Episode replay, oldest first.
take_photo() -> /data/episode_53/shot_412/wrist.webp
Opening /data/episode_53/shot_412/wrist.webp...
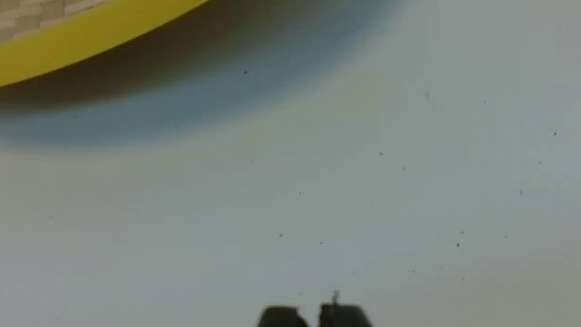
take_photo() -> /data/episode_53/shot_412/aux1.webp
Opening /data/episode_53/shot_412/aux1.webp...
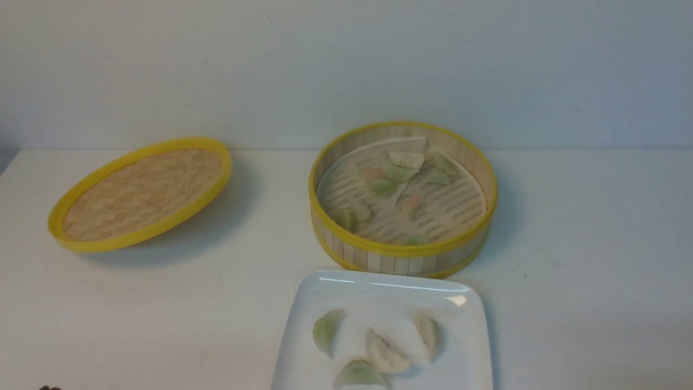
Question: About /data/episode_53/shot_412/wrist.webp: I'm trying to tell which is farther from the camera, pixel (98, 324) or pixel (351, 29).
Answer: Pixel (351, 29).

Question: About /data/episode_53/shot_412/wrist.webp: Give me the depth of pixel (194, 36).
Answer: 16.6 inches.

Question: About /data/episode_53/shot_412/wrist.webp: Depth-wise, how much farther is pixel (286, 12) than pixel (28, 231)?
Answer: 3.7 inches.

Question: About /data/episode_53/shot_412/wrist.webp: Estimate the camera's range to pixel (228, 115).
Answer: 14.5 inches.

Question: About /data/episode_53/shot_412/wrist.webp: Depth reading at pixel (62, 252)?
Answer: 12.6 inches.

